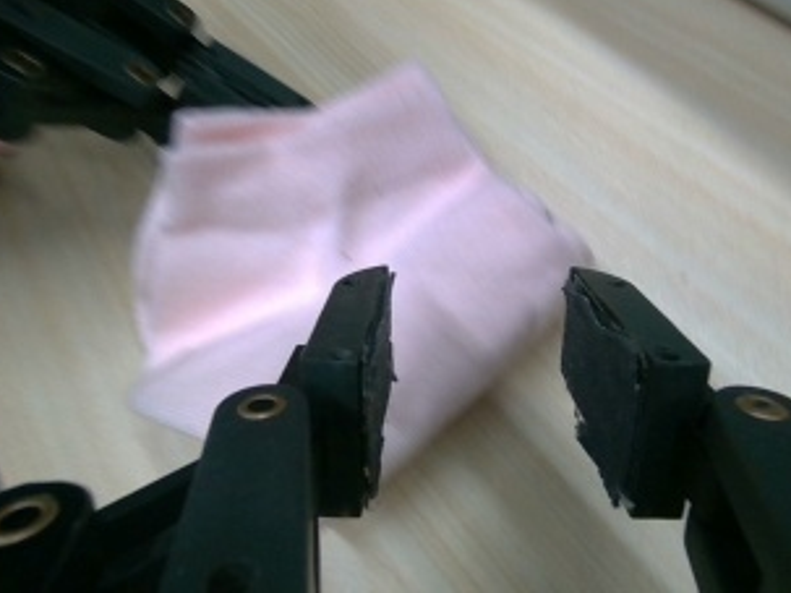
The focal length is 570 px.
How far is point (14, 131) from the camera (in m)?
0.121
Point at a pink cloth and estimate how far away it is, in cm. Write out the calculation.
Location: (306, 194)
Edge pixels: (157, 416), (459, 132)
Size in the image = √((459 - 157)² + (416 - 132)²) = 415 px
True size ≈ 10.7 cm
Depth = focal length × true size / size in the image = 570 × 10.7 / 415 = 14.7 cm
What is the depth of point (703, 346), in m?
0.131
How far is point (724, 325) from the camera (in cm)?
13.3
